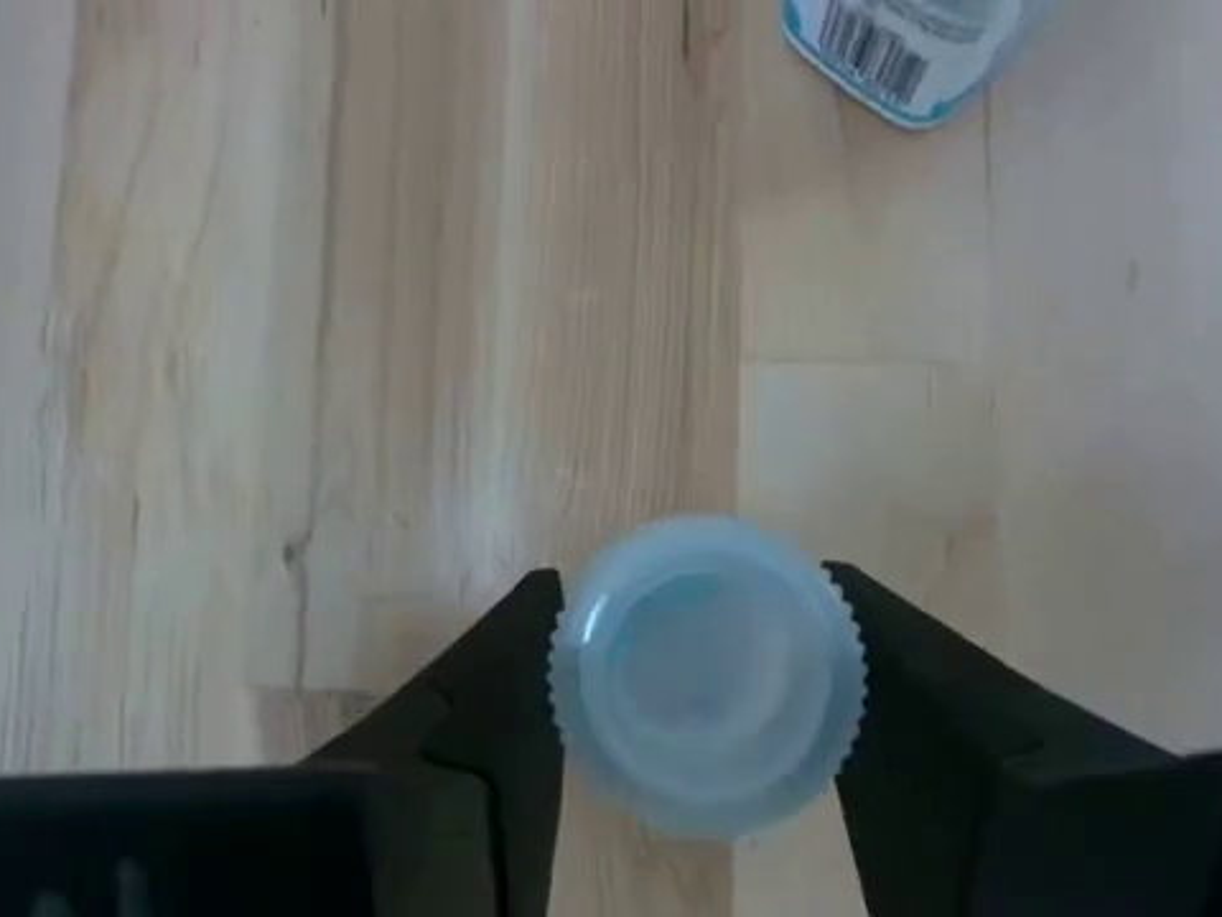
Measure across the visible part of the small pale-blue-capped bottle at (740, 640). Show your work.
Real size: about 3.0 cm
Endpoints: (609, 780), (815, 562)
Size in pixels = sqrt((815 - 609)^2 + (780 - 562)^2) = 300 px
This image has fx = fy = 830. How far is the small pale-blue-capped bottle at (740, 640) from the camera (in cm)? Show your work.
Distance from the camera = focal length * real size / size in pixels = 830 * 3.0 / 300 = 8.3 cm
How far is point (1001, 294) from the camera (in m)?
0.143
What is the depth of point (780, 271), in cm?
14.6
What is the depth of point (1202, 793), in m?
0.041
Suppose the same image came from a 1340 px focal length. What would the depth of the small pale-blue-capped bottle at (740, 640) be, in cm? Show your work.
Distance from the camera = focal length * real size / size in pixels = 1340 * 3.0 / 300 = 13.4 cm
